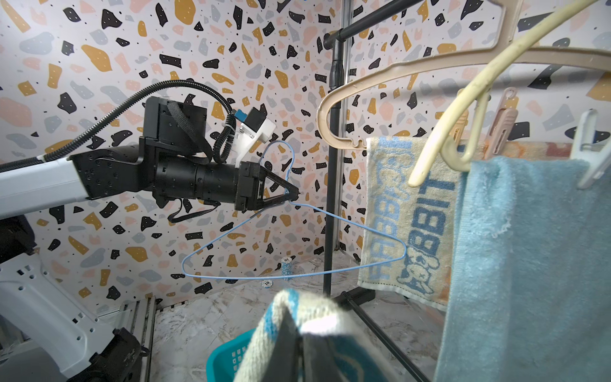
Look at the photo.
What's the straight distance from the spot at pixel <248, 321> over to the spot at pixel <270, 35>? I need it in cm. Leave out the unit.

84.5

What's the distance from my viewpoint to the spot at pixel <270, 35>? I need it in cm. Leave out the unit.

71.7

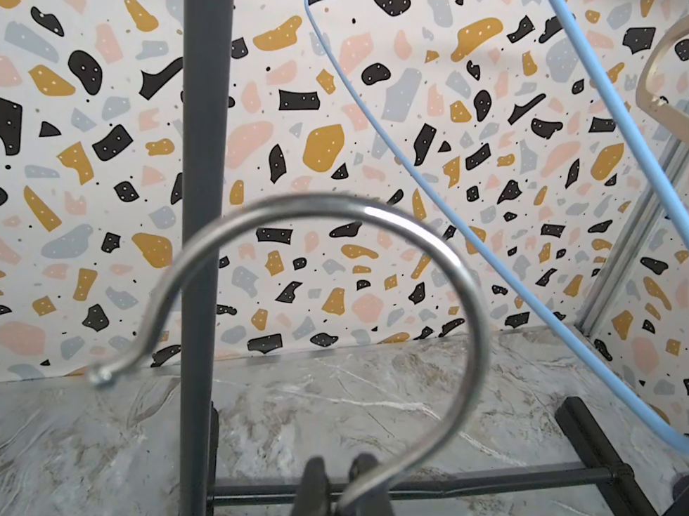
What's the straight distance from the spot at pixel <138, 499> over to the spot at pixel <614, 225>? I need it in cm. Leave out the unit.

86.3

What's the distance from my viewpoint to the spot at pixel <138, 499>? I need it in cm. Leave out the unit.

55.3

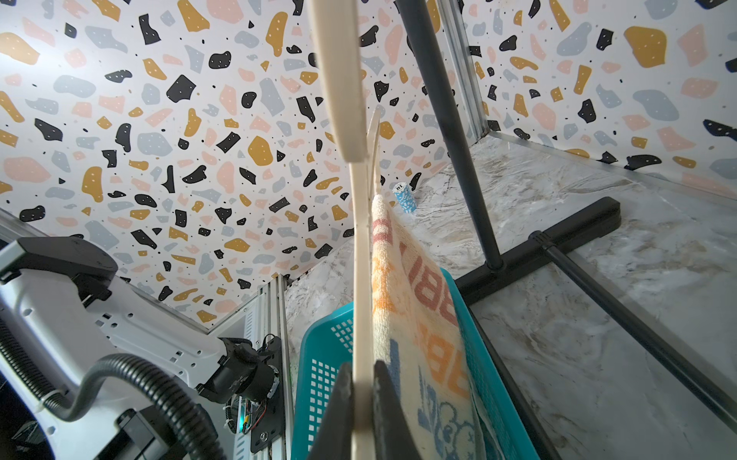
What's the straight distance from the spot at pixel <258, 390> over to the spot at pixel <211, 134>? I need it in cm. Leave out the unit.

51.6

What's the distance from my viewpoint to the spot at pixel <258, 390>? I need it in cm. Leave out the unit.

49.1

